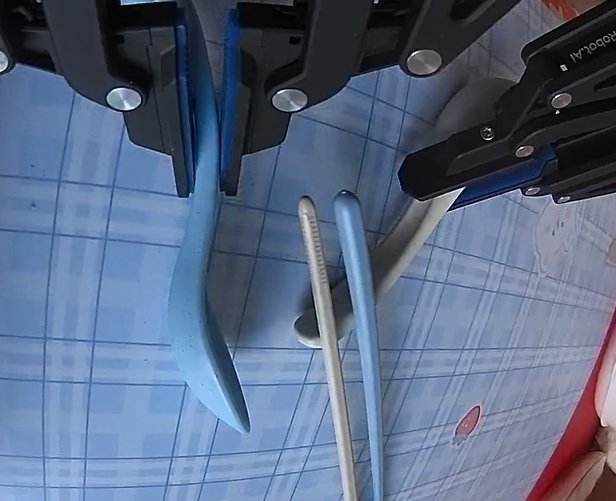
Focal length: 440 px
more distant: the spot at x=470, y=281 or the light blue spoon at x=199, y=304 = spot at x=470, y=281
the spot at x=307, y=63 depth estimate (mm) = 69
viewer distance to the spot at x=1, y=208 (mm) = 102
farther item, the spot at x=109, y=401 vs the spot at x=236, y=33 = spot at x=109, y=401
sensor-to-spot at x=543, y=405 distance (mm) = 333
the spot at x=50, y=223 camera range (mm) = 111
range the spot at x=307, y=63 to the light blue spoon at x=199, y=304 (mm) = 72
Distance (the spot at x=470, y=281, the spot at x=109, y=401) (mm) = 179
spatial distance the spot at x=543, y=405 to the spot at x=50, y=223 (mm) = 394
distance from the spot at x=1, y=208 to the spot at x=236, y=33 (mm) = 88
